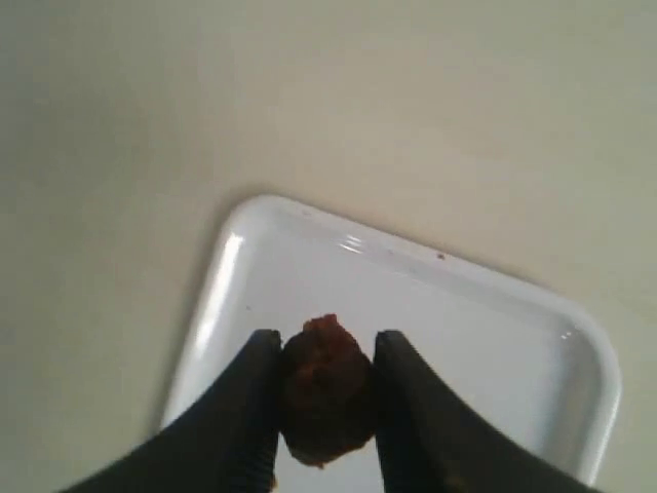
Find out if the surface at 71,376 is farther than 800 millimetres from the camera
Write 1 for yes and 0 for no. 0
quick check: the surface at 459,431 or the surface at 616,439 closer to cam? The surface at 459,431.
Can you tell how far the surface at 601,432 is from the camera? Approximately 193 millimetres.
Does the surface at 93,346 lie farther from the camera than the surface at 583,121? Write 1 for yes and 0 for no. 1
